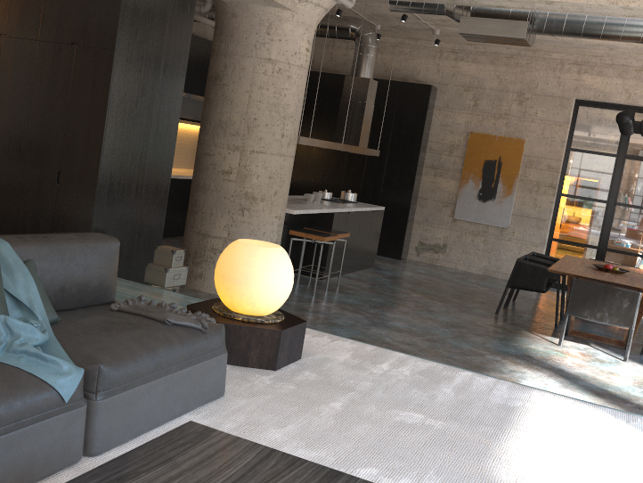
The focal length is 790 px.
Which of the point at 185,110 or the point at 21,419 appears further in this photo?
the point at 185,110

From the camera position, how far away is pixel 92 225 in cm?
583

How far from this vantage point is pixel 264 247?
175 inches

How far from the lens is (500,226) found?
1346 cm

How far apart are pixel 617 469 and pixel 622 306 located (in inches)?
202

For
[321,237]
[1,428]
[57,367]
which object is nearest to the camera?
[1,428]

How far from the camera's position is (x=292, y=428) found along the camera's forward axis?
3540 mm

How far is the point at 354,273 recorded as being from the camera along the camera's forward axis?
11412 mm

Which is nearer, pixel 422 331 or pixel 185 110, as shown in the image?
pixel 422 331

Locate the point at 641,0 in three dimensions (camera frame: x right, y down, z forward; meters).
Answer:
(2.74, -2.07, 6.92)

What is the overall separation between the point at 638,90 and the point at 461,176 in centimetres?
302

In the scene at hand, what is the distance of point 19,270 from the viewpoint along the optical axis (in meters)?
3.03

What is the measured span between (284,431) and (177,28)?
3.99 m

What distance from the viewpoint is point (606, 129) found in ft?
42.8

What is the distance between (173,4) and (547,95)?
27.7ft

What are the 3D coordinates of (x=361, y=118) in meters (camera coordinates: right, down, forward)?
(0.57, -1.77, 11.43)

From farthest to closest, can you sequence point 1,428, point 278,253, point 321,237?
point 321,237, point 278,253, point 1,428

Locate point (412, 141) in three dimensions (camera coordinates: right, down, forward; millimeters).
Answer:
(1548, -1709, 13547)

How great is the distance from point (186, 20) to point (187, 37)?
15cm

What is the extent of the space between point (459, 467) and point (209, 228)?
527 centimetres

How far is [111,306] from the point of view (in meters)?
3.53

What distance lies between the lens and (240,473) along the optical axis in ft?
7.31

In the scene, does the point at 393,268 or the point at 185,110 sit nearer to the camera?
the point at 393,268
